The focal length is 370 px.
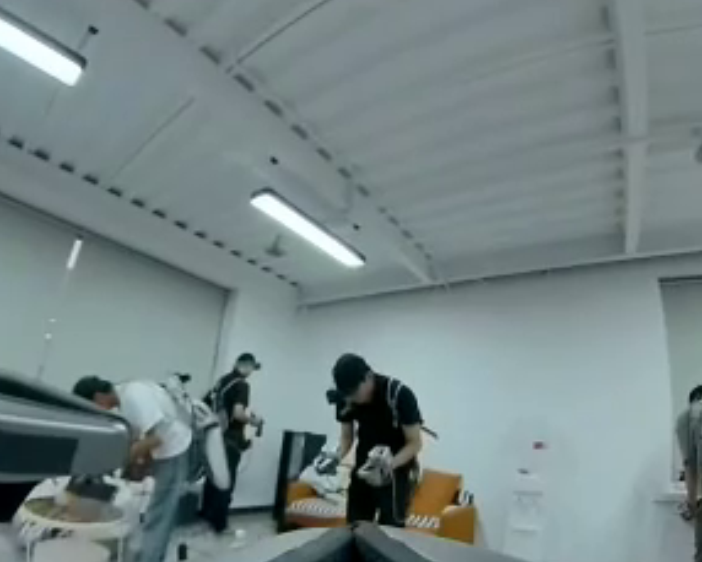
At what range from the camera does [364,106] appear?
2088 millimetres

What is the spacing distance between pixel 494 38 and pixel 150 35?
1.609 meters

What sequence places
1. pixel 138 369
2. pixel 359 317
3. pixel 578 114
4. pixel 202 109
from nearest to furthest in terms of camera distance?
pixel 578 114 < pixel 202 109 < pixel 138 369 < pixel 359 317

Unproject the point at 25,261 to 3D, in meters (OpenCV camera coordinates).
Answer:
(-2.789, -0.282, 2.655)

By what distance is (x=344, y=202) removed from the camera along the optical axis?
269.4cm

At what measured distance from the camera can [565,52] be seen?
1.552 meters

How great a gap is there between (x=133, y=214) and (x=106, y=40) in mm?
1886

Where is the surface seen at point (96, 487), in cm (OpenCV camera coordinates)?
(-199.6, 151.3, 225.7)

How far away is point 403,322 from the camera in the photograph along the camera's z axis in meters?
3.851

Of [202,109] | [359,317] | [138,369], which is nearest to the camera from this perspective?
[202,109]

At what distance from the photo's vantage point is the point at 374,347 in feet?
12.928

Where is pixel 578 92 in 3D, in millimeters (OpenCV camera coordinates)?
(1167, -1033, 1732)

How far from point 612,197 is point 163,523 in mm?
3725

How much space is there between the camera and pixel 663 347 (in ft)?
7.751

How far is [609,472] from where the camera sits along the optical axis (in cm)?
222.0

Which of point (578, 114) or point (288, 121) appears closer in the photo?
point (578, 114)

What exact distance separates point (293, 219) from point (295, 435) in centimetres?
223.6

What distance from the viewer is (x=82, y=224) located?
2.953 meters

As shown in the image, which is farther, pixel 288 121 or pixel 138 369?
pixel 138 369

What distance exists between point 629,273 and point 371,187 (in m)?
2.255

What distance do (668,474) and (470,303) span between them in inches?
88.43

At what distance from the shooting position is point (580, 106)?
1812 mm

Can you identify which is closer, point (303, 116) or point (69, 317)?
point (303, 116)
